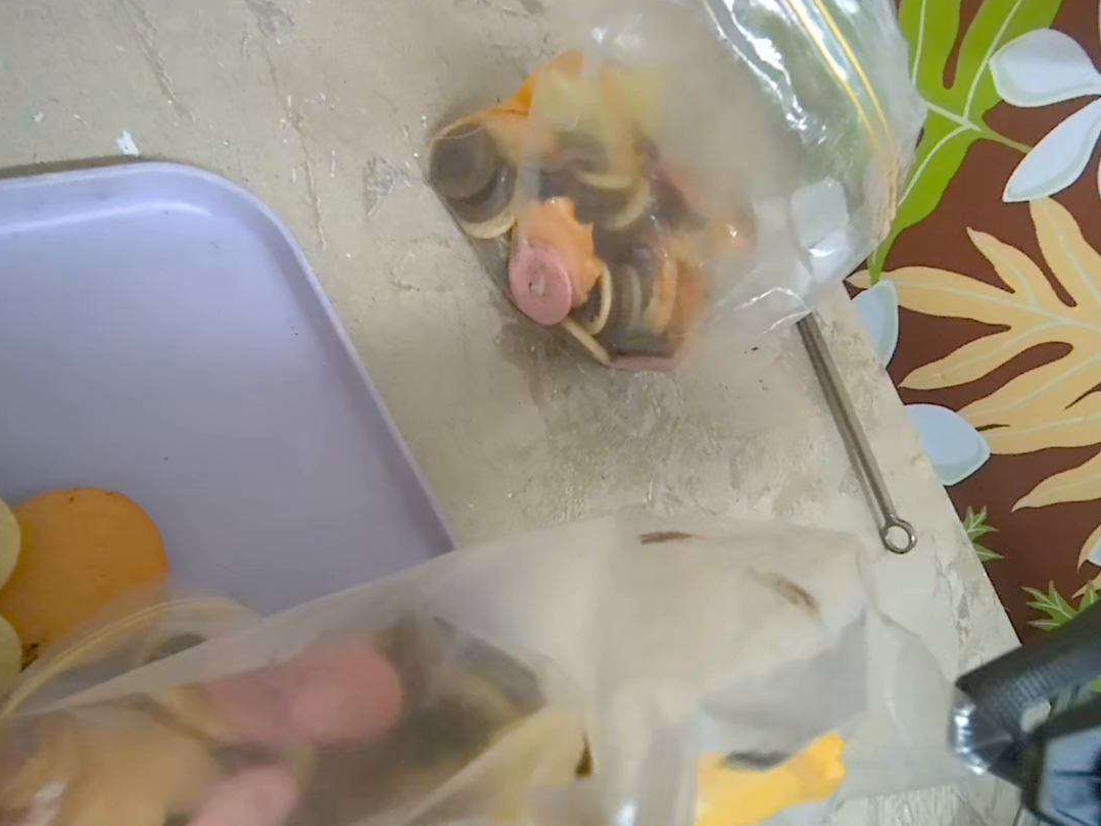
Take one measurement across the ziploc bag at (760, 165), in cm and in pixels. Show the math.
Real size: about 13.4 cm
Endpoints: (597, 23), (865, 257)
Size in pixels = sqrt((865 - 597)^2 + (257 - 23)^2) = 356 px
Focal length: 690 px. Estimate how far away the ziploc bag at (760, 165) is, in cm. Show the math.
Distance from the camera = focal length * real size / size in pixels = 690 * 13.4 / 356 = 26.0 cm
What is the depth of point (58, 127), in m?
0.215
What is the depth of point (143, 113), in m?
0.233
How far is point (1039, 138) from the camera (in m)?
0.452
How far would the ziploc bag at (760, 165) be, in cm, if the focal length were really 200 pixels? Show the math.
Distance from the camera = focal length * real size / size in pixels = 200 * 13.4 / 356 = 7.5 cm
